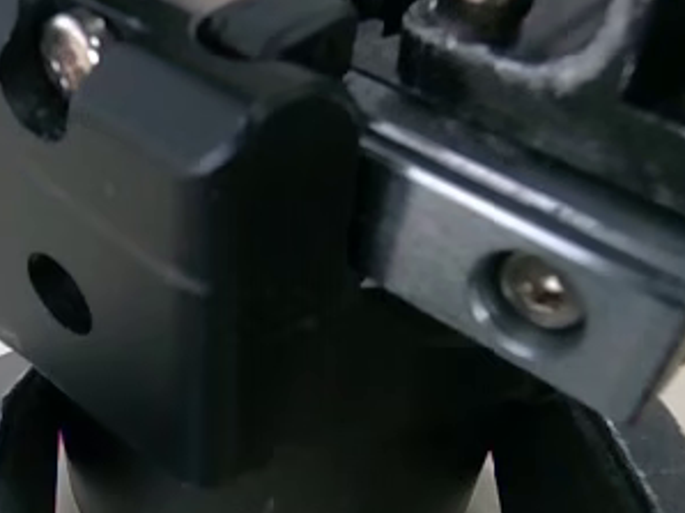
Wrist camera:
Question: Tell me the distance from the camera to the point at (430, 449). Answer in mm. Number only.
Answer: 74

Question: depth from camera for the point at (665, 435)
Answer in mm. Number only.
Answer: 74

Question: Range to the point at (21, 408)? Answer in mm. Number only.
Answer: 72

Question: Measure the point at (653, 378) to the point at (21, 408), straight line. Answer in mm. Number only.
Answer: 48

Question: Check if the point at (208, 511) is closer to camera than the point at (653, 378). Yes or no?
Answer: No

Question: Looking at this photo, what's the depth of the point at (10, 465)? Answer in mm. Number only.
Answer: 66

